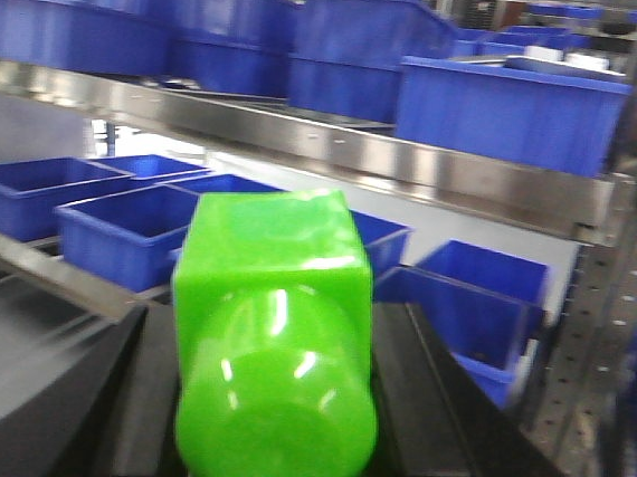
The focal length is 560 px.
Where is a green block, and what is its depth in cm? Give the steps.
Pixel: (257, 265)
Edges: (177, 337), (371, 333)
Size in pixels = sqrt((371 - 177)**2 + (337 - 333)**2) = 194 px
Physical size ~ 3.1 cm
Depth = focal length * physical size / size in pixels = 560 * 3.1 / 194 = 8.9 cm
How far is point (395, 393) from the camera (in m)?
0.087
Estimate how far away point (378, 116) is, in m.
1.519
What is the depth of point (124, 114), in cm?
129.5
